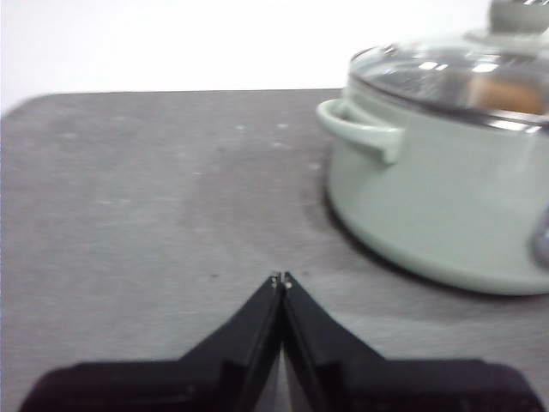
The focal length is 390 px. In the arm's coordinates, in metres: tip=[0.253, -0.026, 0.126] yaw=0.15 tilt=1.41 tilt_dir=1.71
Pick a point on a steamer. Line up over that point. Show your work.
Steamer: at (437, 189)
Going straight down, the gripper lands: below the picture
Offset right in the picture ≈ 0.101 m
Offset up in the picture ≈ 0.118 m
Picture right, in the arm's axes = (cos(yaw), sin(yaw)) = (cos(0.15), sin(0.15)) = (0.989, 0.149)
Picture up, in the arm's axes = (-sin(yaw), cos(yaw)) = (-0.149, 0.989)
Move = offset right * picture right + offset up * picture up = 0.101 * (0.989, 0.149) + 0.118 * (-0.149, 0.989) = (0.082, 0.132) m
Target = tip + move = (0.253, -0.026) + (0.082, 0.132) = (0.335, 0.106) m
Distance to move = sqrt(0.082^2 + 0.132^2) = 0.155 m
Lined up before the move (within 0.02 m)? 0.155 >= 0.02, so no
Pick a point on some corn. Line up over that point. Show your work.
Corn: at (508, 96)
Going straight down, the gripper lands: below the picture
Offset right in the picture ≈ 0.187 m
Offset up in the picture ≈ 0.224 m
Picture right, in the arm's axes = (cos(yaw), sin(yaw)) = (cos(0.15), sin(0.15)) = (0.989, 0.149)
Picture up, in the arm's axes = (-sin(yaw), cos(yaw)) = (-0.149, 0.989)
Move = offset right * picture right + offset up * picture up = 0.187 * (0.989, 0.149) + 0.224 * (-0.149, 0.989) = (0.152, 0.249) m
Target = tip + move = (0.253, -0.026) + (0.152, 0.249) = (0.405, 0.223) m
Distance to move = sqrt(0.152^2 + 0.249^2) = 0.292 m
Lined up before the move (within 0.02 m)? 0.292 >= 0.02, so no
